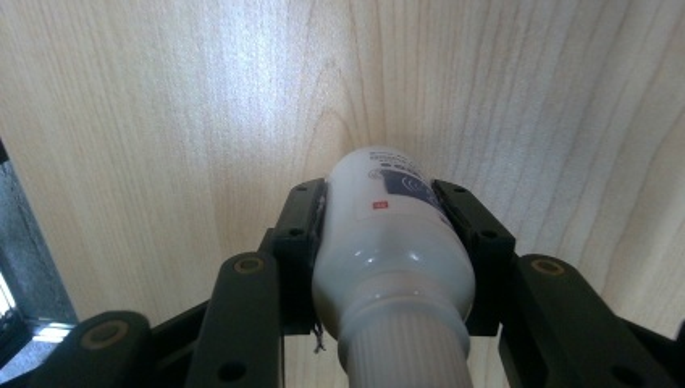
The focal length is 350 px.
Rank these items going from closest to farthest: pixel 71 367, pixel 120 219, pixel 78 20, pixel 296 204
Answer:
1. pixel 71 367
2. pixel 296 204
3. pixel 78 20
4. pixel 120 219

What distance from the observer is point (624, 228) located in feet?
0.44

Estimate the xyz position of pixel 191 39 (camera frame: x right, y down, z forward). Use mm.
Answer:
(-48, -49, 112)

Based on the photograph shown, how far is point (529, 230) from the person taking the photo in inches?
5.36

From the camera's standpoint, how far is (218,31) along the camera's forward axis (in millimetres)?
111

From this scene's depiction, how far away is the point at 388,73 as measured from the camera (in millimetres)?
114

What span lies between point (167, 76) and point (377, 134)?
0.242 feet

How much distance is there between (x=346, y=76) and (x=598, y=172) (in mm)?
95

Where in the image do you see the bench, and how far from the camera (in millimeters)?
(162, 104), 122 millimeters

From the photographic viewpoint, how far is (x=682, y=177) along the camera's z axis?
0.12 m

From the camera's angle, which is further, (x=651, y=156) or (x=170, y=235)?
(x=170, y=235)

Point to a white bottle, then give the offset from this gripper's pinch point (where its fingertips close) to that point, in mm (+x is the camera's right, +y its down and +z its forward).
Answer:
[391, 243], offset (1, 3, -46)

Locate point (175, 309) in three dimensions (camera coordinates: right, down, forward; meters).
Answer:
(-0.079, 0.055, 0.166)

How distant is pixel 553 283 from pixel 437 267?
22 mm

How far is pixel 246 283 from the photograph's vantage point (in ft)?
0.22

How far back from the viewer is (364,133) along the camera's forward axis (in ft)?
0.40

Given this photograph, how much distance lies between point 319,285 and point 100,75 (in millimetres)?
108

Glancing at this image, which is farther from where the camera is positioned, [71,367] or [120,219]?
[120,219]

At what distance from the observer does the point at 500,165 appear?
0.410 ft
